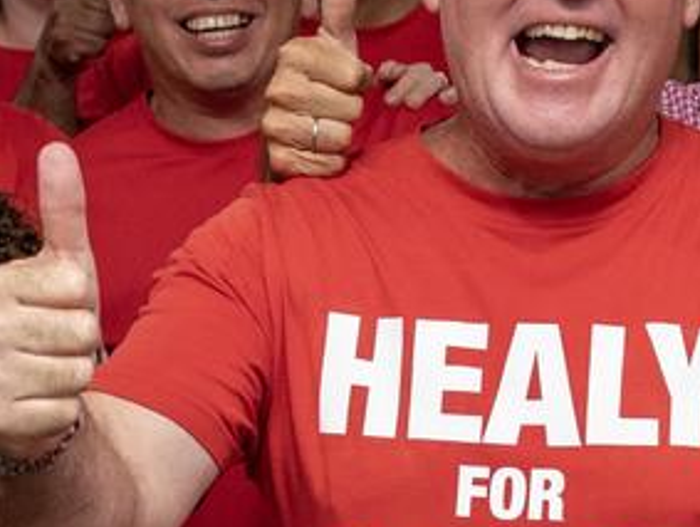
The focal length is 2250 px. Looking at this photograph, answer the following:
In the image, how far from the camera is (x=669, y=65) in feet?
6.85

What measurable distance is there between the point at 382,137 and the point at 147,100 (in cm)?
48

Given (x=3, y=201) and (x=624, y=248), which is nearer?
(x=624, y=248)

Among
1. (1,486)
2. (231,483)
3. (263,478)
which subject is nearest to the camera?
(1,486)

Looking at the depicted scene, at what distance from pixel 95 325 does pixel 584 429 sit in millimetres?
472

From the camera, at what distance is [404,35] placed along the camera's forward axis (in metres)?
3.62

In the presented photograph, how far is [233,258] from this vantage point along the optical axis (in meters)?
2.04

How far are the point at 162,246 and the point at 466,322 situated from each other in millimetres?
1132

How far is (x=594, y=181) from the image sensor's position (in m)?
2.08

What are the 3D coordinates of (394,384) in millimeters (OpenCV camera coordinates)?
(39, 106, 1970)

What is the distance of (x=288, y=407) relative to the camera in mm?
1995

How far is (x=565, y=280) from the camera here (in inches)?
79.0

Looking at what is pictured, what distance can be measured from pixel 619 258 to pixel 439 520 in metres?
0.29

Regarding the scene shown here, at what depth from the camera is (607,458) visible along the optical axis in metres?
1.92

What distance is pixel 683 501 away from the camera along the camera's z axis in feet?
6.24

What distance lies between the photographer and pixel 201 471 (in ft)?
6.31

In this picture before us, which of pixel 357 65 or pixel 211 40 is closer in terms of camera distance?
pixel 357 65

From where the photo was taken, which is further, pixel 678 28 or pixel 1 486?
pixel 678 28

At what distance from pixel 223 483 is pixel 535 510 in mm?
886

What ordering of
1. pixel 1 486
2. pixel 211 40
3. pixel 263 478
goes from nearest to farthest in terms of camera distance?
pixel 1 486 → pixel 263 478 → pixel 211 40

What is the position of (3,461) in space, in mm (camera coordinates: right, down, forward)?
(-261, 150, 1722)

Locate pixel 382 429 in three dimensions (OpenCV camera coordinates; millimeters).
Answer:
(28, 144, 1954)

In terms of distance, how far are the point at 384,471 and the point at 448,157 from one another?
351 millimetres
